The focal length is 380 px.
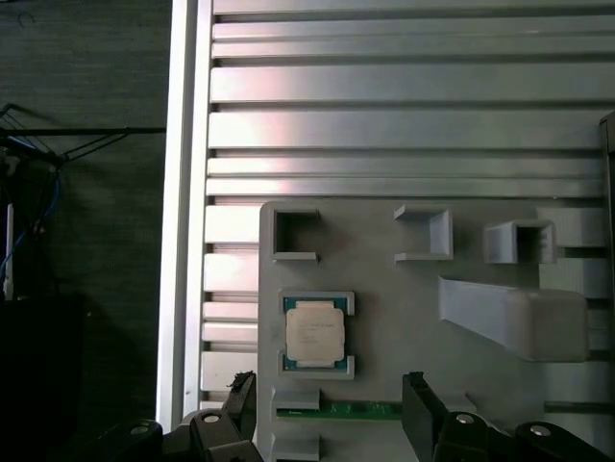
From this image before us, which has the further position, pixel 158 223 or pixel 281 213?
pixel 158 223

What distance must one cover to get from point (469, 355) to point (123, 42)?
1427 millimetres

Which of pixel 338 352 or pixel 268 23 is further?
pixel 268 23

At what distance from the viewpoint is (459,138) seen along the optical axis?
1.015 ft

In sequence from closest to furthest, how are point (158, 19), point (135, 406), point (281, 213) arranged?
point (281, 213)
point (135, 406)
point (158, 19)

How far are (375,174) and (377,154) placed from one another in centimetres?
1.7

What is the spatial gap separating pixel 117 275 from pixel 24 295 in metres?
0.285

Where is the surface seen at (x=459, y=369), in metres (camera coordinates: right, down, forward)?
(0.118, 0.103, 0.291)

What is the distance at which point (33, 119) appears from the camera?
1.270 meters

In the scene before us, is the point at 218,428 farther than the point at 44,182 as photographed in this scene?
No

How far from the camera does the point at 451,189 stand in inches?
12.08

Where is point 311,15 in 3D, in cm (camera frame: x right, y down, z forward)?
(0.5, -18.8, 32.6)

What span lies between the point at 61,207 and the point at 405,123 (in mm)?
1253

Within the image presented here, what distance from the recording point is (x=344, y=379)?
0.966 feet

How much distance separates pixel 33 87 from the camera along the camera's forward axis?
1.279 m

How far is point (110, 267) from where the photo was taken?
3.899 ft

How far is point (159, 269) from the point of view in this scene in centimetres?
117.6

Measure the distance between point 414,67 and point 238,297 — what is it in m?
0.240

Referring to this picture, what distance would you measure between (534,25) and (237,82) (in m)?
0.252

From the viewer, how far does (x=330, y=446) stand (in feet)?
0.957

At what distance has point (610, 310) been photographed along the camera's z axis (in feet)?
0.948

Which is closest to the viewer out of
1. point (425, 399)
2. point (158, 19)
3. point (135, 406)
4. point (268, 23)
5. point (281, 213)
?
point (425, 399)

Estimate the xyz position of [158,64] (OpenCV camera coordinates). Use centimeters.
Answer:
(-48.7, -56.0, 124.8)
